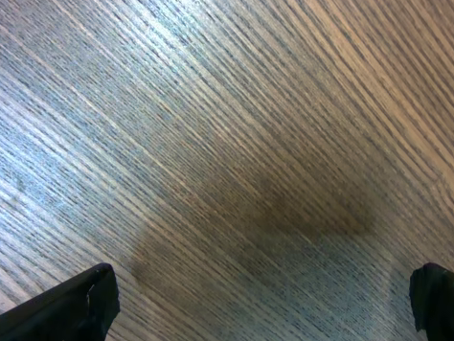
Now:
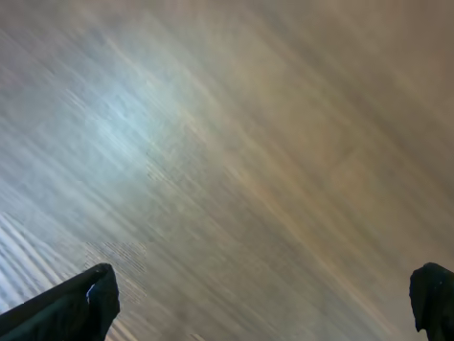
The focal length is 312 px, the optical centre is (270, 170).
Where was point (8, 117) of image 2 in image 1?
out of view
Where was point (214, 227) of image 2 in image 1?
[289, 170]
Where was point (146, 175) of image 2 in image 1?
[141, 46]
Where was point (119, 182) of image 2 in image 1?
[82, 60]
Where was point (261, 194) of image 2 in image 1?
[398, 103]
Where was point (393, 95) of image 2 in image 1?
out of view
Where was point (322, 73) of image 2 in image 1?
out of view
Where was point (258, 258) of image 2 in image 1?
[375, 236]
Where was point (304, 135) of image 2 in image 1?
out of view
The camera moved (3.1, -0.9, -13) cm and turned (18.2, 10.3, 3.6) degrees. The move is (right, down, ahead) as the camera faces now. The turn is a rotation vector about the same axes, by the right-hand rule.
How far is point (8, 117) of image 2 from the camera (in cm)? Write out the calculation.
In image 1: out of view, so can't triangulate
Estimated depth ~ 20.6 cm
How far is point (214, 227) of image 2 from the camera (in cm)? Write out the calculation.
In image 1: (289, 170)
Lens distortion: small
With the camera's turn undone = (289, 170) rotated by (-18.2, -10.3, -3.6) degrees = (235, 274)
Disparity in y = 274 - 227 = 47 px
Pixels from centre = 274 - 170 = 104 px
Depth = (focal length * move down - pixels from centre * move ahead) / disparity = (312 * (-0.9) - 104 * (-13)) / 47 = (-280.8 - (-1352)) / 47 = 1071.2 / 47 = 22.8 cm
